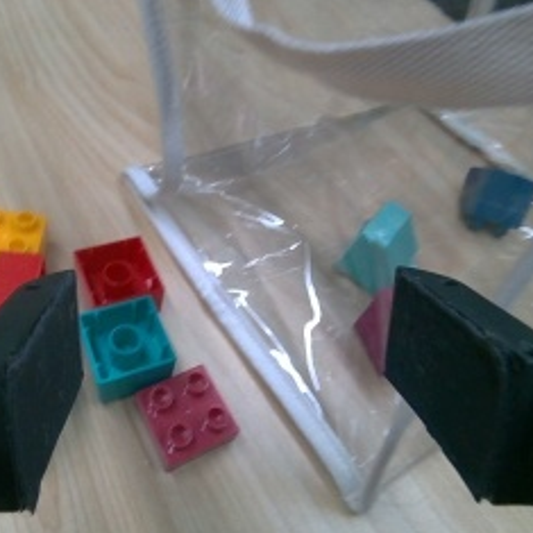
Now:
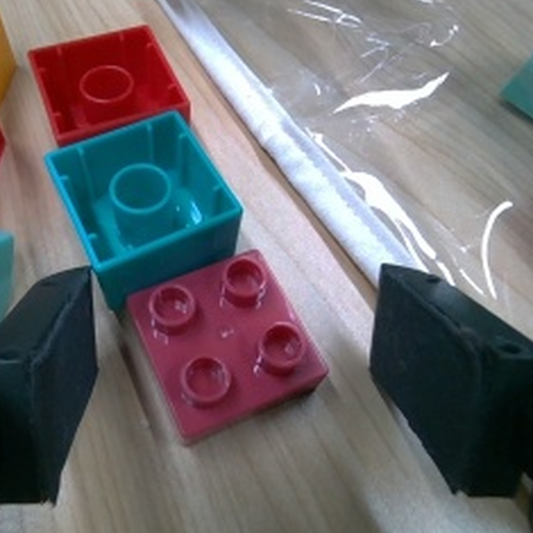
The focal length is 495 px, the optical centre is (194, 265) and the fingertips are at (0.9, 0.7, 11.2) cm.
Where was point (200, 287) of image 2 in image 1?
[174, 386]
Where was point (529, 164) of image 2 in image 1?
[349, 307]
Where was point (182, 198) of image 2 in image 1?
[147, 347]
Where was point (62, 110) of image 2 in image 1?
[93, 289]
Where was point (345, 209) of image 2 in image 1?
[249, 339]
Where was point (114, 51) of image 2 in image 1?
[122, 252]
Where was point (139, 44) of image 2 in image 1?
[136, 248]
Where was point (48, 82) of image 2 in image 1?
[86, 271]
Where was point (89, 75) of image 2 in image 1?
[108, 267]
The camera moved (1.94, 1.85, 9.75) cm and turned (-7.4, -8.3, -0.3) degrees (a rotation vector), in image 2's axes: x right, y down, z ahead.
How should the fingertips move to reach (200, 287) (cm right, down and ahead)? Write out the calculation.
In image 1: (174, 386)
Lens distortion: small
Without the rotation = (174, 386) rotated by (7.4, 8.3, 0.3) degrees = (245, 320)
Parallax in x = 245 − 200 = 45 px
Pixels from centre = 245 − 194 = 51 px
Depth = (focal length × move right − pixels from centre × move ahead) ÷ parallax = (495 × 1.94 − 51 × 9.75) ÷ 45 = (960.3 − 497.25) ÷ 45 = 463.05 ÷ 45 = 10.3 cm
Right of the camera = (x − centre x) × depth ÷ focal length = (200 − 194) × 10.3 ÷ 495 = 0.1 cm
Down from the camera = (y − centre y) × depth ÷ focal length = (287 − 265) × 10.3 ÷ 495 = 0.5 cm
Offset = (right, down, depth) − fingertips = (0.1, 0.5, 10.3) − (0.9, 0.7, 11.2) = (-0.8, -0.2, -0.9) cm
Would closing now pinch that exact spot? yes
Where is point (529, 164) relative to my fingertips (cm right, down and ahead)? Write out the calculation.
In image 1: (349, 307)
Lens distortion: small
Without the rotation = (349, 307) rotated by (7.4, 8.3, 0.3) degrees = (432, 244)
Parallax in x = 432 − 529 = -97 px
Pixels from centre = 432 − 194 = 238 px
Depth = (focal length × move right − pixels from centre × move ahead) ÷ parallax = (495 × 1.94 − 238 × 9.75) ÷ (-97) = (960.3 − 2320.5) ÷ (-97) = -1360.2 ÷ (-97) = 14.0 cm
Right of the camera = (x − centre x) × depth ÷ focal length = (529 − 194) × 14.0 ÷ 495 = 9.5 cm
Down from the camera = (y − centre y) × depth ÷ focal length = (164 − 265) × 14.0 ÷ 495 = -2.9 cm
Offset = (right, down, depth) − fingertips = (9.5, -2.9, 14.0) − (0.9, 0.7, 11.2) = (8.6, -3.6, 2.8) cm
Would closing now pinch that exact spot? no
